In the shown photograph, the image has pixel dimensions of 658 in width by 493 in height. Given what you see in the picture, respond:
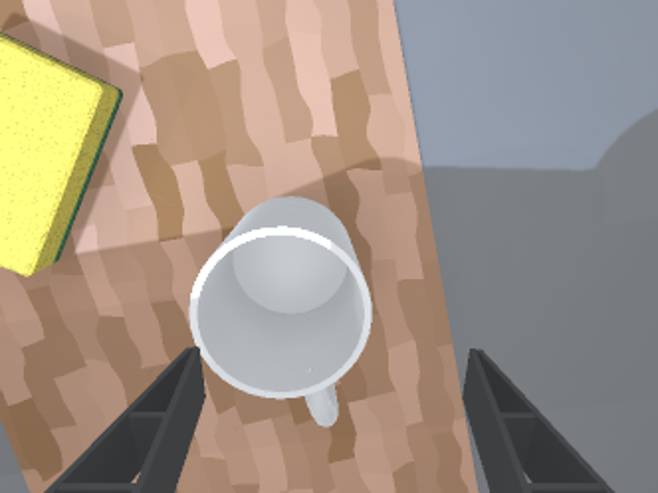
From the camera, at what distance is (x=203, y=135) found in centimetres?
28.8

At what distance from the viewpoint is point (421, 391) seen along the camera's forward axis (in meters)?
0.33

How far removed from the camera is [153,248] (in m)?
0.30

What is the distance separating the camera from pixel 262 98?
0.28 meters

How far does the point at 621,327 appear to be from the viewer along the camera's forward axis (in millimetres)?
323

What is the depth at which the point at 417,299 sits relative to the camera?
31.2 cm

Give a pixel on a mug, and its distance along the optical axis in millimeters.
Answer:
(284,305), 306 millimeters

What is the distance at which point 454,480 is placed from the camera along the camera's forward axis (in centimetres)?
34.0

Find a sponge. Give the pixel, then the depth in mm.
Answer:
[6, 151], 256 mm

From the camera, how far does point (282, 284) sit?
0.994 ft
